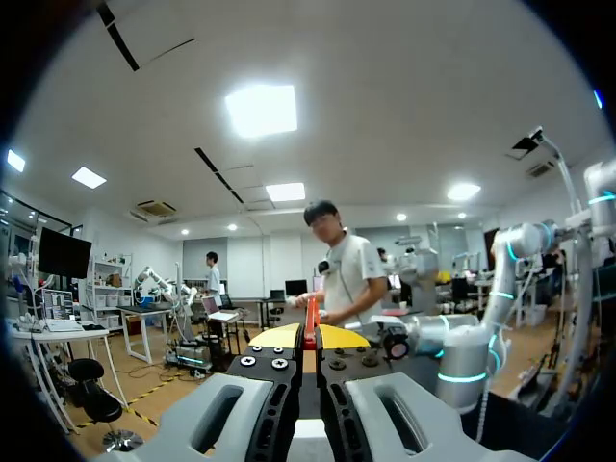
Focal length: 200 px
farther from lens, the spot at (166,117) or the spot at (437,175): the spot at (437,175)
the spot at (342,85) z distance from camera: 1.35 metres
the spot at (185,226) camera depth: 4.14 metres
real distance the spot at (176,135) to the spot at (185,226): 3.12 metres
